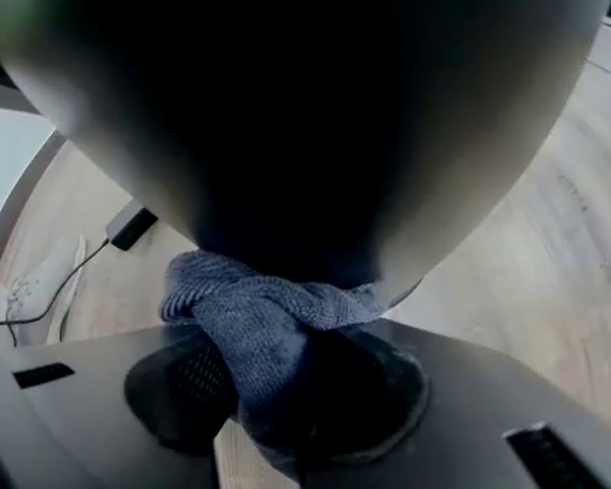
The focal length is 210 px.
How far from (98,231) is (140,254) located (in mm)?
152

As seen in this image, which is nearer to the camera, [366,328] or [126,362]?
[126,362]

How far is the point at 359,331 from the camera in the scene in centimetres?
8.5

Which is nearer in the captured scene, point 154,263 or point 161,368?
point 161,368

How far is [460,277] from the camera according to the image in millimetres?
192

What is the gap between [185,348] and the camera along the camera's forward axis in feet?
0.215

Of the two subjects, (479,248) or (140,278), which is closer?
(479,248)

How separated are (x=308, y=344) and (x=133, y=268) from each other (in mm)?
296

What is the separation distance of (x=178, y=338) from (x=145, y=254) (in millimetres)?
267

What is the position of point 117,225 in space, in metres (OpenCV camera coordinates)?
(-0.279, -0.016, 0.254)

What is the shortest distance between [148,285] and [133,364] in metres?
0.248

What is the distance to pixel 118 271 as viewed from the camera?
0.852ft

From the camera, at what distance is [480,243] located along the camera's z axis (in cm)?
19.9

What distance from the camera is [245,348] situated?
0.078m

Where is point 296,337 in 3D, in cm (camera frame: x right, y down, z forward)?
(-0.3, 3.8, 8.8)

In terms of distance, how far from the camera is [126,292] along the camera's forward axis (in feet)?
0.799

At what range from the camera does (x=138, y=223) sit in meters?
0.265
